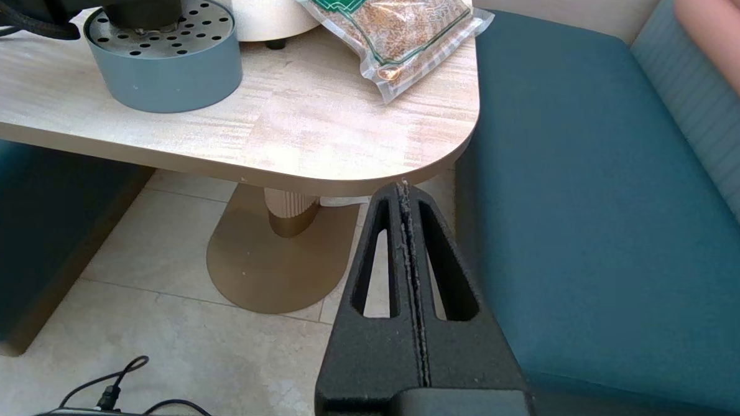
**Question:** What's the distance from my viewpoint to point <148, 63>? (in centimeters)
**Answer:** 30.9 cm.

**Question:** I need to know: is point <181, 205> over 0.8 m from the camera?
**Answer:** Yes.

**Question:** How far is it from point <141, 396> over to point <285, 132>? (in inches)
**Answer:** 31.7 in.

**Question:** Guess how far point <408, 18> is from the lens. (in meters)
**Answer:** 0.388 m.

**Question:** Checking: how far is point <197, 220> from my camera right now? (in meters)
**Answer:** 1.145 m.

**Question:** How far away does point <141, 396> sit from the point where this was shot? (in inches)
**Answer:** 33.2 in.

